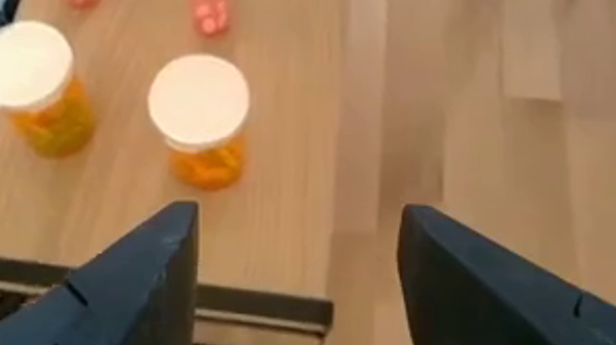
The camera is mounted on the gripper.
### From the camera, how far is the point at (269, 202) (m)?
Looks like 0.355 m.

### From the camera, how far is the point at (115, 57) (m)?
Looks like 0.387 m.

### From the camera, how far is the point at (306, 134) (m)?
Looks like 0.374 m.

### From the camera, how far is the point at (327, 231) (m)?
Looks like 0.351 m.

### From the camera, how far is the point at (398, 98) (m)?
Looks like 0.552 m.

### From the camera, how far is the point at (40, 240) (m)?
Looks like 0.335 m.

